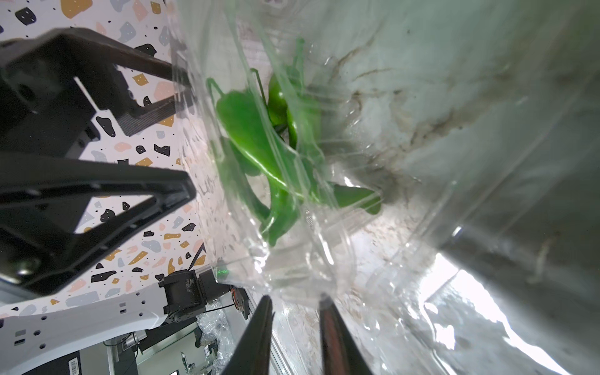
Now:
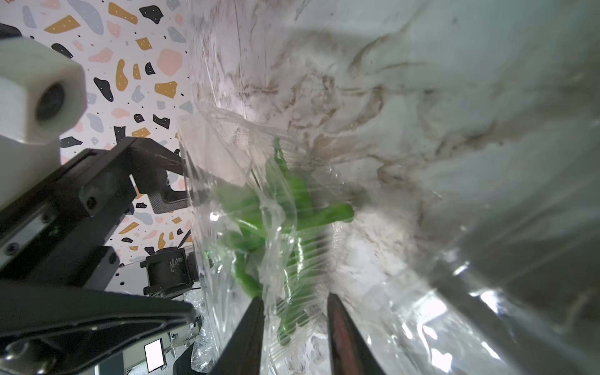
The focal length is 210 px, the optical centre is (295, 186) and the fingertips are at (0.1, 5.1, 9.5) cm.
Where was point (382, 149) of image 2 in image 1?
[366, 146]
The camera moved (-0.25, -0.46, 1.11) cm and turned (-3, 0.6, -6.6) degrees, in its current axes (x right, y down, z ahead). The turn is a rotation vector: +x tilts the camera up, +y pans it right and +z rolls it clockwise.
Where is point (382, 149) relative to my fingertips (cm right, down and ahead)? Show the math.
Same point in image 1: (366, 146)
Lens distortion: small
With the camera's turn undone = (366, 146) rotated by (3, -0.6, 6.6) degrees = (369, 143)
Shift in x = 369 − 382 = -13 px
Pixels from centre = 369 − 295 = 74 px
Depth = (focal length × move right − pixels from centre × move ahead) ÷ shift = (210 × (-0.25) − 74 × 1.11) ÷ (-13) = (-52.5 − 82.14) ÷ (-13) = -134.64 ÷ (-13) = 10.4 cm
Right of the camera = (x − centre x) × depth ÷ focal length = (382 − 295) × 10.4 ÷ 210 = 4.3 cm
Down from the camera = (y − centre y) × depth ÷ focal length = (149 − 186) × 10.4 ÷ 210 = -1.8 cm
From the fingertips = (right, down, depth) − fingertips = (4.3, -1.8, 10.4) − (0.1, 5.1, 9.5) = (4.2, -6.9, 0.9) cm
Is that point where the fingertips would close? no
